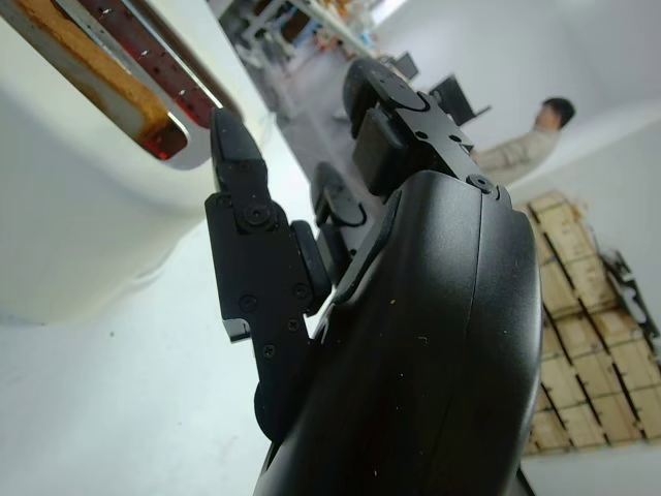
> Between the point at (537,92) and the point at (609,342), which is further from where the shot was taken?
the point at (537,92)
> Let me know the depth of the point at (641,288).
236cm
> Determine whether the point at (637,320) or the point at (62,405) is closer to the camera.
the point at (62,405)
